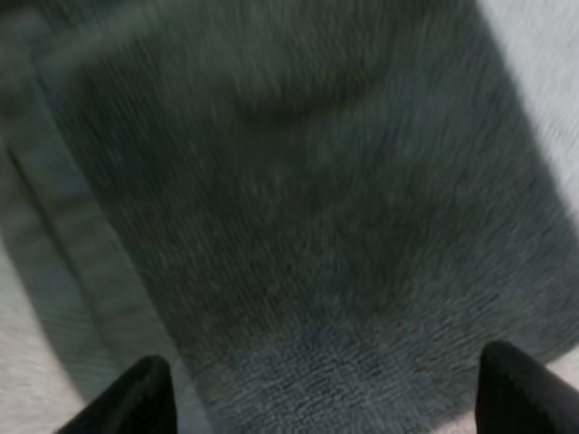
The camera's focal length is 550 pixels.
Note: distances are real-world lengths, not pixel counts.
how far is it point (130, 73) to point (221, 301)
Roughly is fine.
=> about 7 cm
Tell me how far into the scene point (189, 175) sits, measured from the camera. Roughly is fine.
=> about 16 cm
how far is point (490, 205) from point (189, 175) in real life
Roughly is fine.
=> about 9 cm
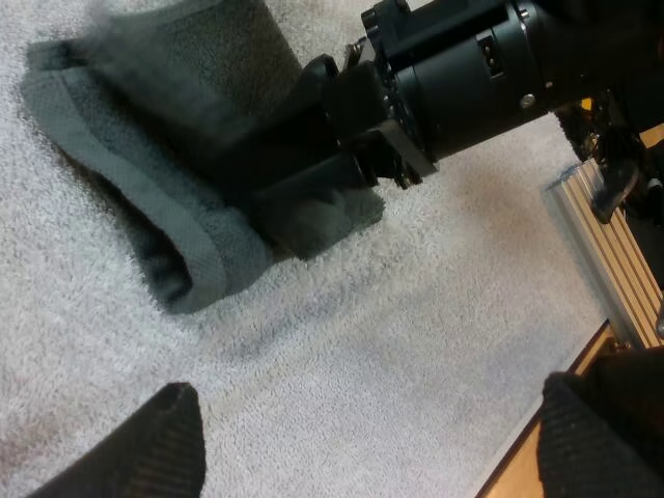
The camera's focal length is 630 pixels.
how far is it point (7, 135) to point (352, 310)
Roughly is fine.
=> about 19 cm
Tell me how far into the scene point (51, 205) sits, measured from the camera. Roughly is fine.
=> about 27 cm
how far is point (51, 205) from point (146, 229) in real life
Roughly is fine.
=> about 4 cm
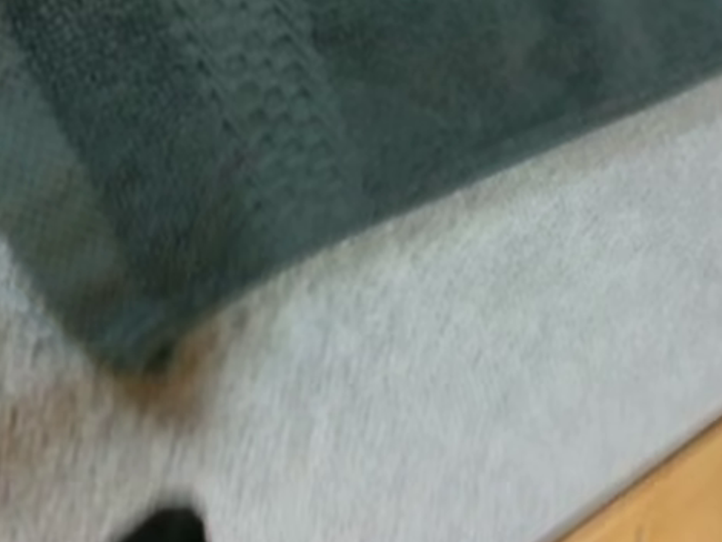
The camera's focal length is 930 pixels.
how far is it point (214, 419) to point (189, 341)
Roughly is fine.
=> about 2 cm
Tell me how far into the scene point (503, 515) sits, measured from the camera. Roughly is fine.
=> about 26 cm
how far is point (658, 406) from point (503, 515) in real life
Roughly is fine.
=> about 7 cm
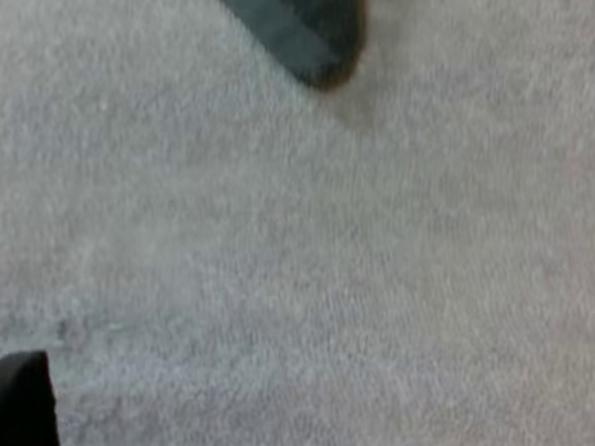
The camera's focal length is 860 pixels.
how far is it point (295, 163) to point (412, 7)
Roughly is fine.
=> about 11 cm
Tell me how far into the scene point (475, 232) sits, measured from the camera. Roughly is fine.
=> about 34 cm
how far is point (121, 241) from point (4, 332) in real life
Roughly is fine.
=> about 6 cm
